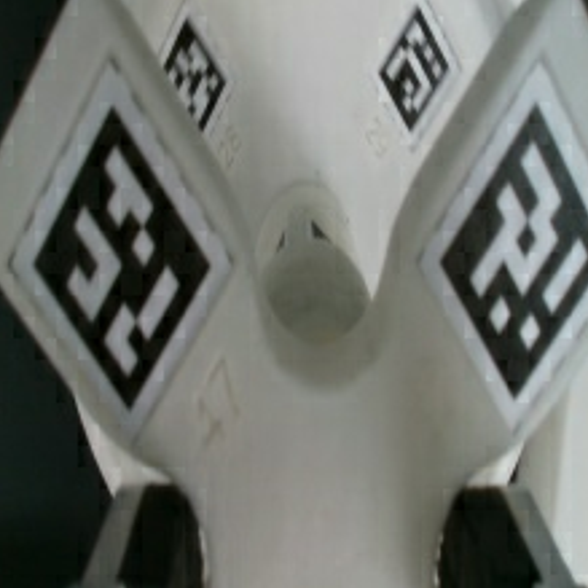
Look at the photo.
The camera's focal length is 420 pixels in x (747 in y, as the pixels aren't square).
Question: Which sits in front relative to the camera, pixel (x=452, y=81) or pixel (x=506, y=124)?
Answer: Pixel (x=506, y=124).

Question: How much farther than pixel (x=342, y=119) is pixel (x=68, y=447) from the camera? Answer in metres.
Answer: Approximately 0.039 metres.

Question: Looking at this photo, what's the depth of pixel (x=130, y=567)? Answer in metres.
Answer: Approximately 0.068 metres.

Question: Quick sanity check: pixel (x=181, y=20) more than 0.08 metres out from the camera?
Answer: Yes.

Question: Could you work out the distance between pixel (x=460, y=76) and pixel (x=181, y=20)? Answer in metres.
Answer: Approximately 0.109 metres.

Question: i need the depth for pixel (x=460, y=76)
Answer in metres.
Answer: Approximately 0.162 metres.

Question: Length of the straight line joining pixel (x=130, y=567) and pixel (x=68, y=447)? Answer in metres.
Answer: Approximately 0.158 metres.

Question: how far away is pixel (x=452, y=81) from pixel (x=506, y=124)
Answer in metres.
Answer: Approximately 0.116 metres.

